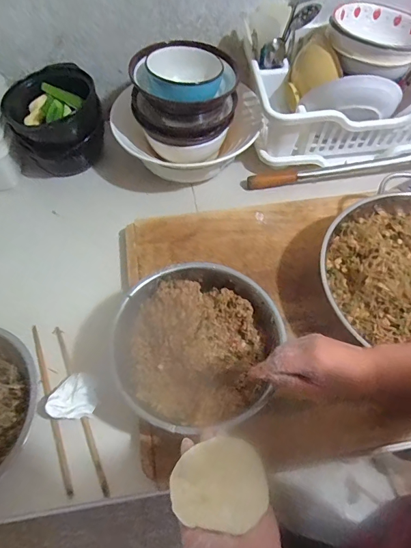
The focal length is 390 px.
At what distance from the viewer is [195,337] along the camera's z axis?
0.539 m

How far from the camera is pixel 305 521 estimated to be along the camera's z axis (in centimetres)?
117.6

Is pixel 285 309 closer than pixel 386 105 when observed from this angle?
Yes

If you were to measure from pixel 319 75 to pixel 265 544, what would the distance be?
0.785 m

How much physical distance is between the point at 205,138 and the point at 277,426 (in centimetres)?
53.7

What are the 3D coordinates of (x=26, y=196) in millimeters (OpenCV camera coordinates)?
(-373, -161, 804)

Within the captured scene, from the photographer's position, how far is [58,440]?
0.540 metres

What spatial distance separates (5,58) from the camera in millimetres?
804

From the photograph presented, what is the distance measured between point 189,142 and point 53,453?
57.8 cm

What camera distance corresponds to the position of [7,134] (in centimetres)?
73.8

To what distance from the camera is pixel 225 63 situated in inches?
29.32

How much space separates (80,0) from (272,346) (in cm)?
74.5

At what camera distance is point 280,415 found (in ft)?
1.773

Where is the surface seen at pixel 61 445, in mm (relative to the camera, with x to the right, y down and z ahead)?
(-202, 240, 537)

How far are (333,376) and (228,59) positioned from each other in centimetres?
63.2

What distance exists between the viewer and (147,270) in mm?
673

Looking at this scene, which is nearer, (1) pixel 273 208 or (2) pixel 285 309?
(2) pixel 285 309

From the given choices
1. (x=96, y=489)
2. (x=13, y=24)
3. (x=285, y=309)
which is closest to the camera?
(x=96, y=489)

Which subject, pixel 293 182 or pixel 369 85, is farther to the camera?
pixel 293 182

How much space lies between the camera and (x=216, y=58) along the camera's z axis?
2.379ft

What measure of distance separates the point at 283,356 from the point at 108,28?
0.763 meters

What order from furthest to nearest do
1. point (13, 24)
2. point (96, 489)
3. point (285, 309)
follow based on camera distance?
1. point (13, 24)
2. point (285, 309)
3. point (96, 489)

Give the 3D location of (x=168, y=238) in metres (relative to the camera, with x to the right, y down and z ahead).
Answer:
(-0.068, -0.065, 0.718)
